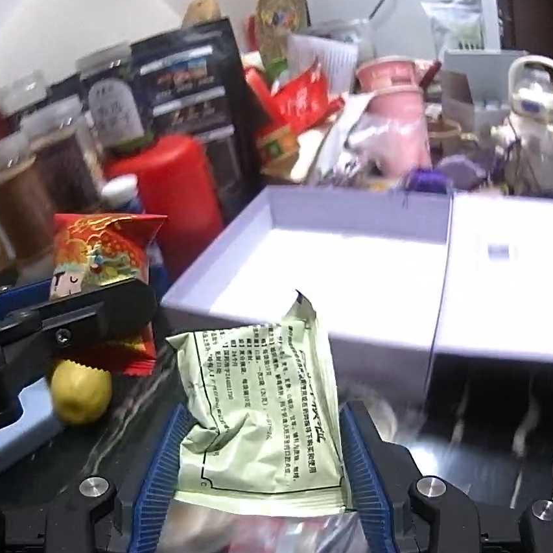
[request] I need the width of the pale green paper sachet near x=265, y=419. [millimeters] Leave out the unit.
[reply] 45
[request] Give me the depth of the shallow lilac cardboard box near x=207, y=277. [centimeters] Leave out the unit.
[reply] 38.8
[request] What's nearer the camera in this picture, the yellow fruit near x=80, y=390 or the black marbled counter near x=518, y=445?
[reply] black marbled counter
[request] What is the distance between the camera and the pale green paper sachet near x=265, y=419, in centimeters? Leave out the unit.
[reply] 11.9
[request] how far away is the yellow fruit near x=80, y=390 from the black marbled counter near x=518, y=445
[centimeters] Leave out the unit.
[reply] 33.0
